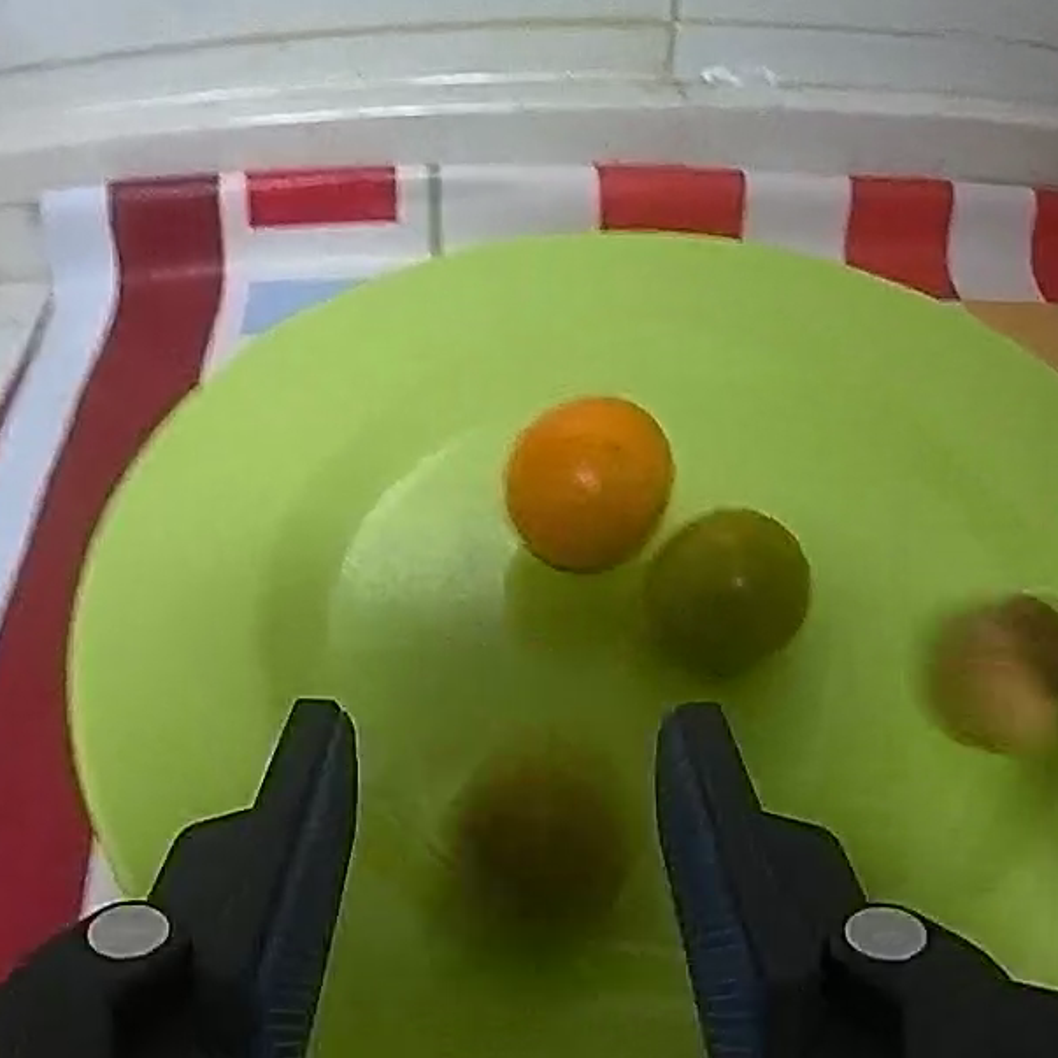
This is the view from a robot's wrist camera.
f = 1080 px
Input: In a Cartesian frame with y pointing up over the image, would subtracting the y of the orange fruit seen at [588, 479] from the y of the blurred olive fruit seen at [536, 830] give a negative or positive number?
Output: negative
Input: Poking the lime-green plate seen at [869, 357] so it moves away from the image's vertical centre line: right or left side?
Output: left
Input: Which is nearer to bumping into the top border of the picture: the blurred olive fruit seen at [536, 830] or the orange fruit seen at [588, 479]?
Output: the orange fruit
